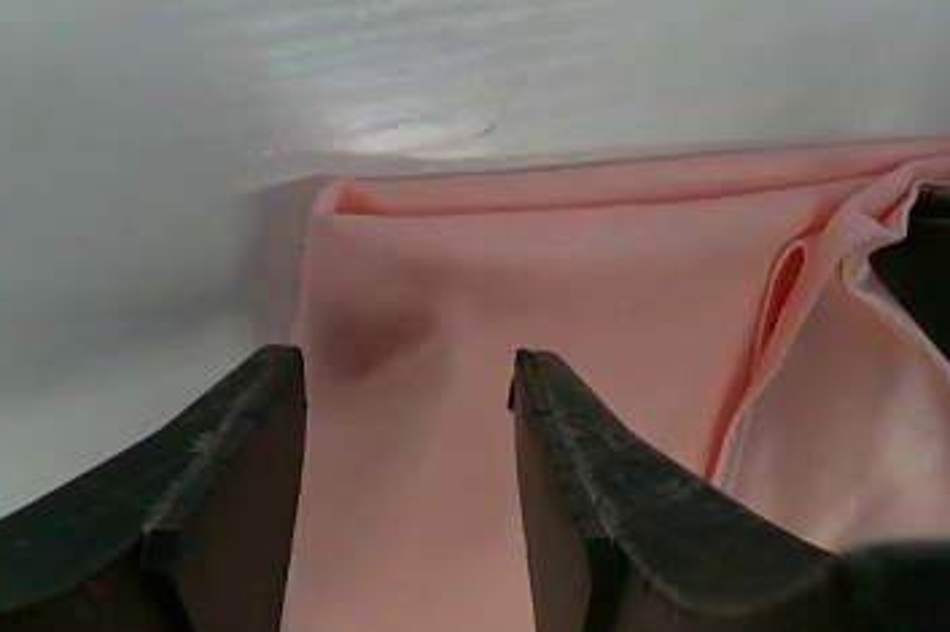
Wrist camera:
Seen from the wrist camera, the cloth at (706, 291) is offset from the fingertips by 0.055 m to the right.
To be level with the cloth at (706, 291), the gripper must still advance 0.039 m.
